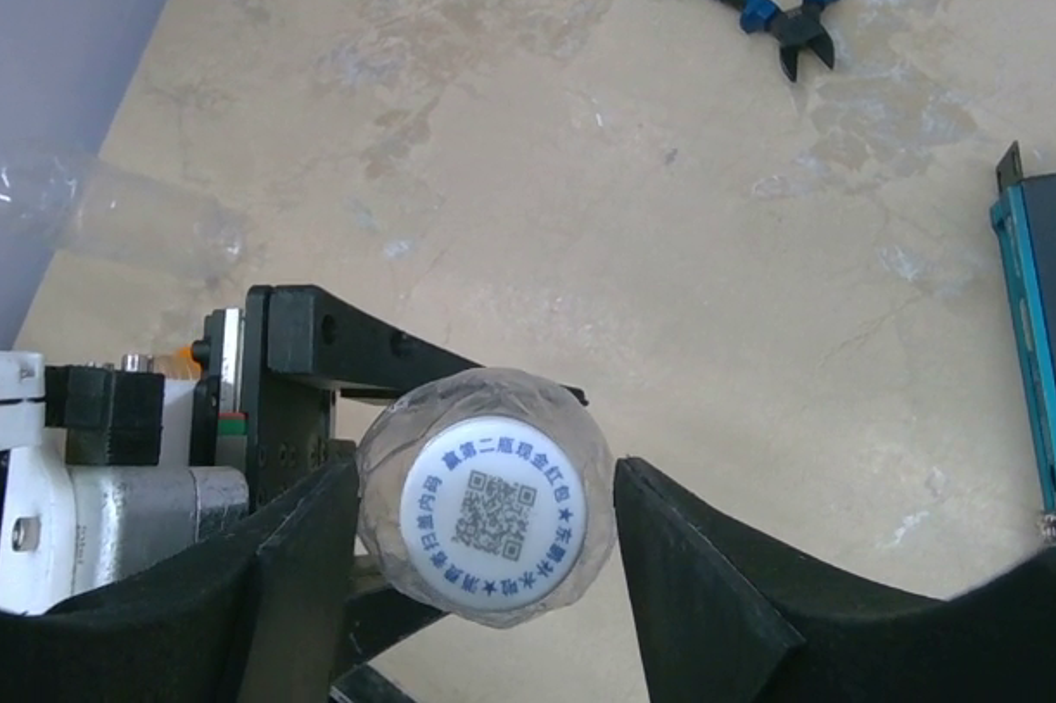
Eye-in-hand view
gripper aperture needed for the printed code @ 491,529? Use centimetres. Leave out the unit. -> 1.0
